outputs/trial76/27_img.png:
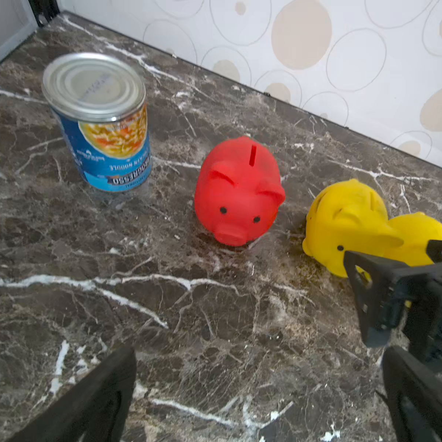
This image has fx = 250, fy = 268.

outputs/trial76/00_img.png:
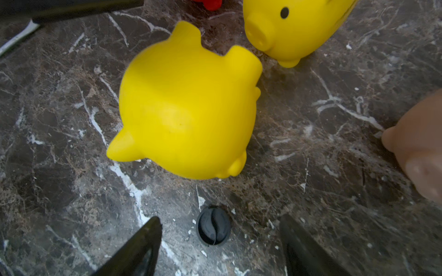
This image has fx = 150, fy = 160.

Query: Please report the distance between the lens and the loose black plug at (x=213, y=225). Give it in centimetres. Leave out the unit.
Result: 16.3
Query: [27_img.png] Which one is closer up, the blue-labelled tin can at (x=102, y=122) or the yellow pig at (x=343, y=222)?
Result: blue-labelled tin can
